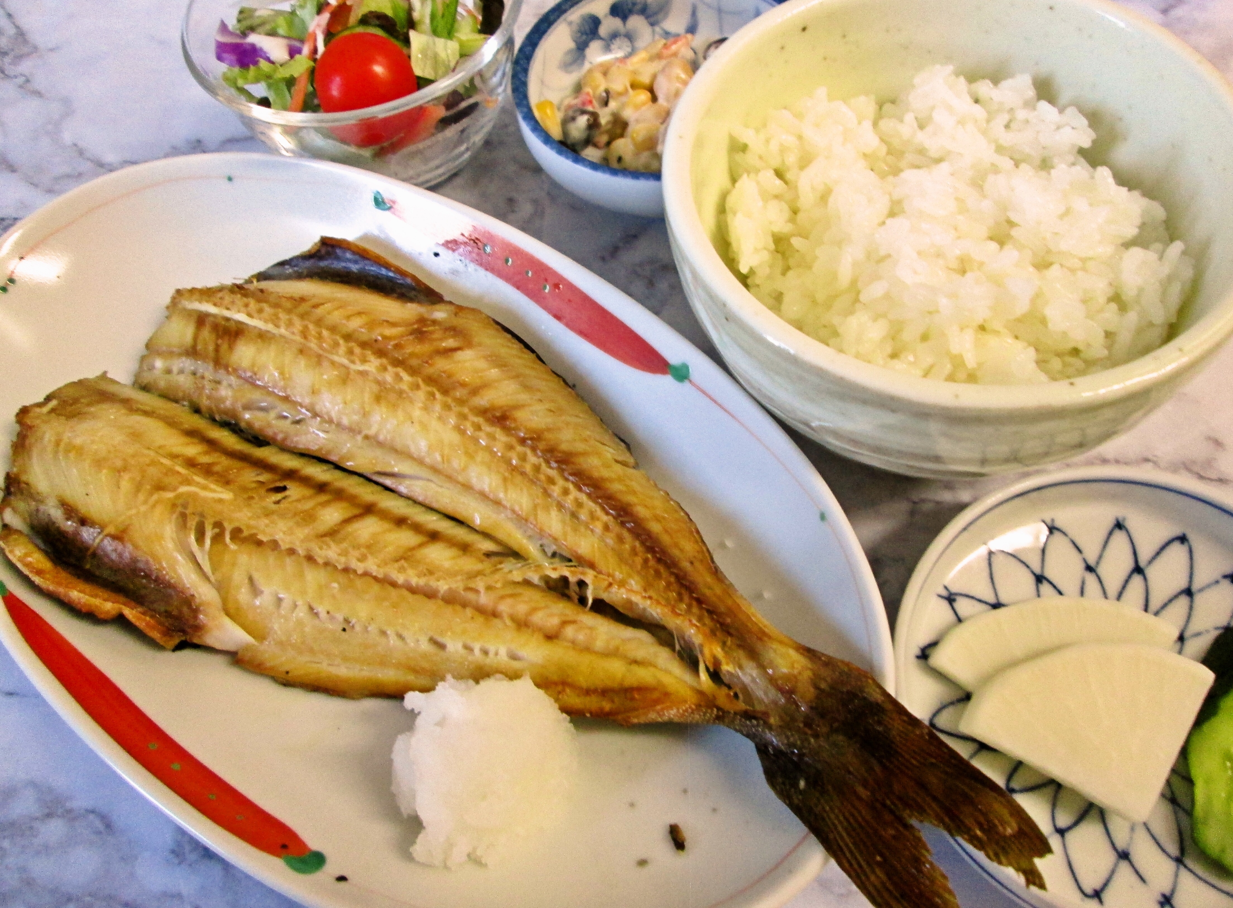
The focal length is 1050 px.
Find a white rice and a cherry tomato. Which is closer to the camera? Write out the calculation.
White rice: at (952, 233), depth ≈ 22.7 cm
Cherry tomato: at (364, 83), depth ≈ 28.8 cm
Comparison: 22.7 < 28.8
Closer to the camera: white rice
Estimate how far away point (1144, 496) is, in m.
0.238
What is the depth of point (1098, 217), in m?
0.225
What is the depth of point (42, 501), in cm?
24.2
